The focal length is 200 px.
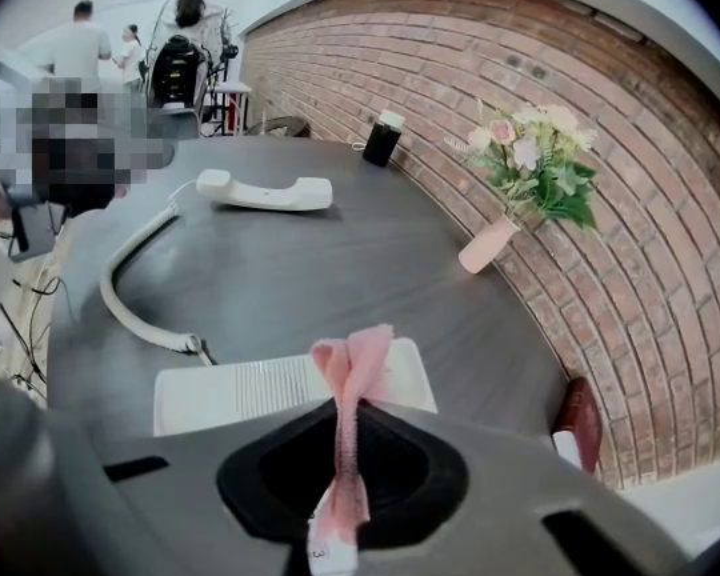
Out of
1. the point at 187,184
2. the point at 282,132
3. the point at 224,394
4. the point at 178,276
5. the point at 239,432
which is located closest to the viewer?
the point at 239,432

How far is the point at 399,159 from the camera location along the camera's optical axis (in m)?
0.629

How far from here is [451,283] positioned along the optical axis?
351mm

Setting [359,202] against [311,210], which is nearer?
[311,210]

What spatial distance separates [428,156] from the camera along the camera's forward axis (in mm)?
548

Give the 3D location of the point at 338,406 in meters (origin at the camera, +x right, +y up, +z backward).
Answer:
(-0.011, -0.061, -0.093)

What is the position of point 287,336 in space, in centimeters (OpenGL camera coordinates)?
(-7.4, -4.9, -19.2)

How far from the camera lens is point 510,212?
305 millimetres

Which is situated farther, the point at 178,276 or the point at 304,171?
the point at 304,171

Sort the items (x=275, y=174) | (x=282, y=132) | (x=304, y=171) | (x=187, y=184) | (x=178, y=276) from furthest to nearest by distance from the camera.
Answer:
(x=282, y=132)
(x=304, y=171)
(x=275, y=174)
(x=187, y=184)
(x=178, y=276)

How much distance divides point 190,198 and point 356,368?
1.180ft

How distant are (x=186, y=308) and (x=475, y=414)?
366mm

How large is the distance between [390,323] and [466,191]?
472 mm

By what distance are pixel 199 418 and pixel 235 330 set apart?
9.1 centimetres

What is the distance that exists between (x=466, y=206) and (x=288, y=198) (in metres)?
0.469

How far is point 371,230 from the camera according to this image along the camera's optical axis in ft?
1.156

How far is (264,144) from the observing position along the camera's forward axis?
43.0cm

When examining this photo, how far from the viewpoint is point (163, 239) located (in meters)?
0.192

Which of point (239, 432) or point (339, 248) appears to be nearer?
point (239, 432)

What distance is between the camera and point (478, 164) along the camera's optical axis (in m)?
0.278

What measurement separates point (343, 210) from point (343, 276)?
0.160 metres

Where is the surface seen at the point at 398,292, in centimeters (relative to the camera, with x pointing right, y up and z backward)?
(5.5, -0.6, -28.6)

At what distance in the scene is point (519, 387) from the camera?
10.78 inches
